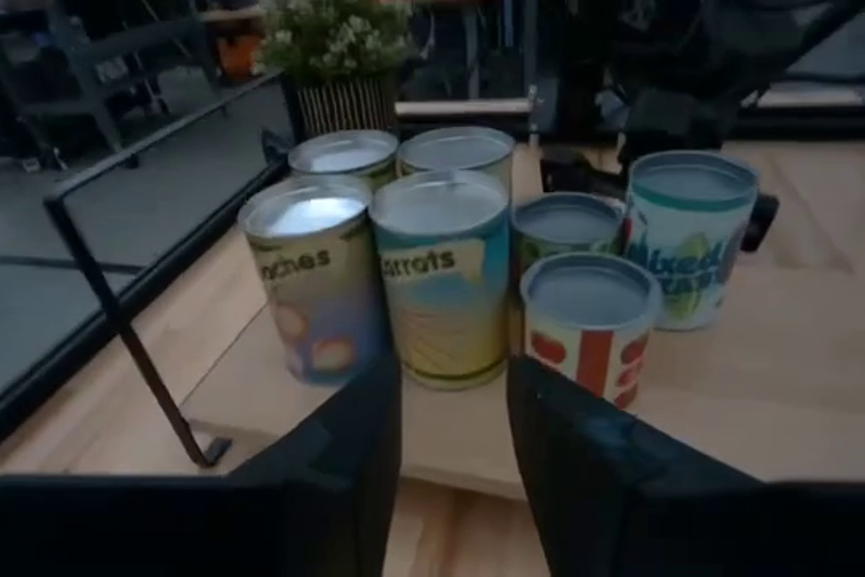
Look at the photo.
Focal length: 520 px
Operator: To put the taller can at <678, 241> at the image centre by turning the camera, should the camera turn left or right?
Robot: right
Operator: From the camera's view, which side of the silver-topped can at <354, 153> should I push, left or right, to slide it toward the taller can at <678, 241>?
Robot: left
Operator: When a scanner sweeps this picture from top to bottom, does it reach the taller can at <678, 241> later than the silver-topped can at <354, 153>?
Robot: yes
